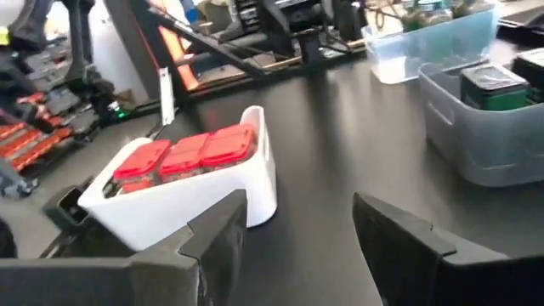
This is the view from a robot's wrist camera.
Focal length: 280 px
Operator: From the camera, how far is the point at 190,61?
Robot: 89.4 centimeters from the camera.
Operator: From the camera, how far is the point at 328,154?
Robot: 36.5 centimeters from the camera.
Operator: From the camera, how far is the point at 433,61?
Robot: 46.2 centimeters from the camera.
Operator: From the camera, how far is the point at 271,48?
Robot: 95.8 centimeters from the camera.
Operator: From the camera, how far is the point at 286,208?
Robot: 30.2 centimeters from the camera.
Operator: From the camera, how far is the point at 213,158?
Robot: 26.9 centimeters from the camera.
